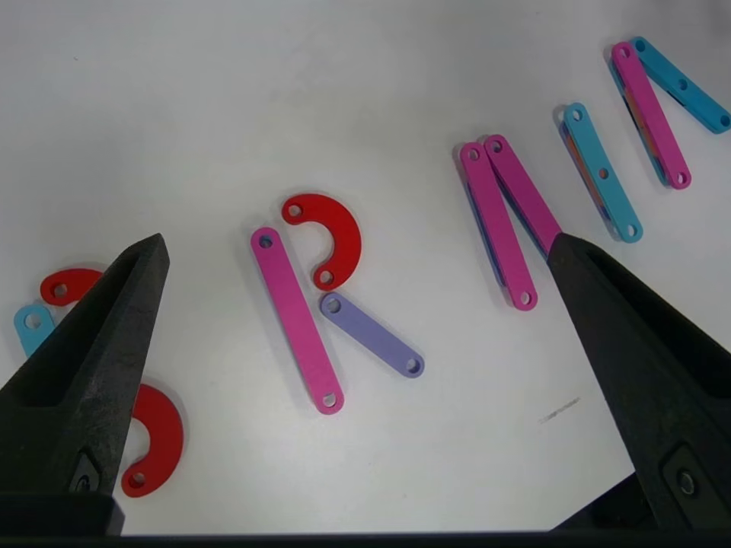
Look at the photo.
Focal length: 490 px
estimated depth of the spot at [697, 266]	43 cm
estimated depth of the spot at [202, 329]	32 cm
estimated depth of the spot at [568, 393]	39 cm
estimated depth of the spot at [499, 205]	37 cm
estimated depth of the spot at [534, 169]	39 cm
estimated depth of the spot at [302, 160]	34 cm
